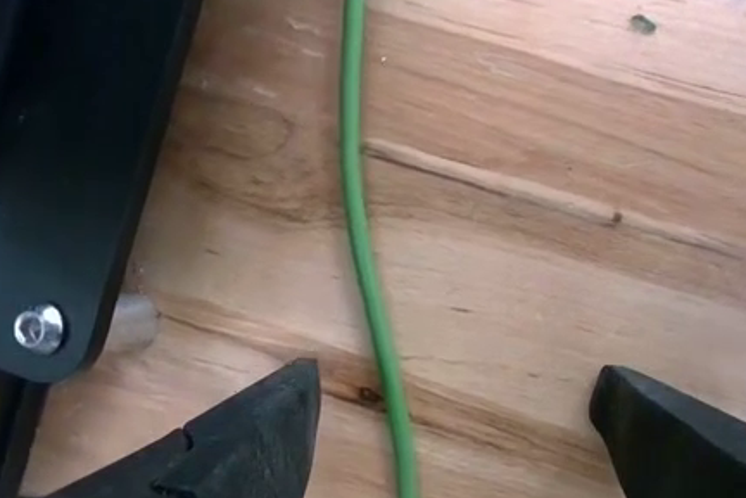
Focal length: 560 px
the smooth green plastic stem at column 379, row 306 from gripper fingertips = 1 in
